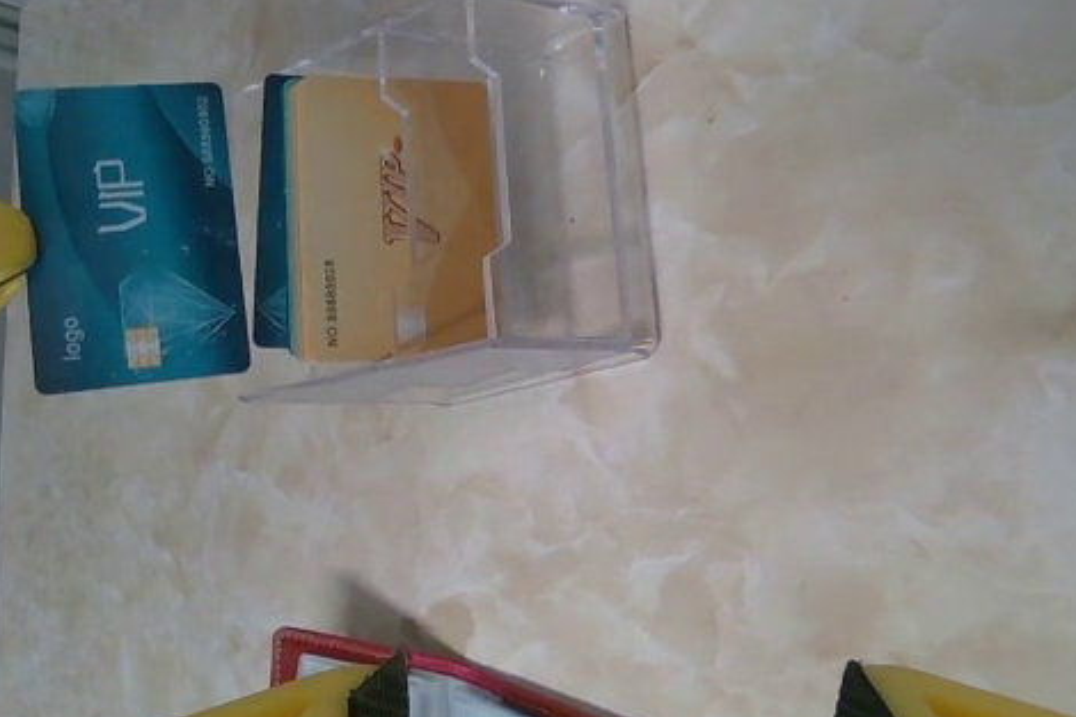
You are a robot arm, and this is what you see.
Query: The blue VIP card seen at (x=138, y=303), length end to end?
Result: 8.2 centimeters
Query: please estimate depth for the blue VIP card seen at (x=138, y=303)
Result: 23.8 centimeters
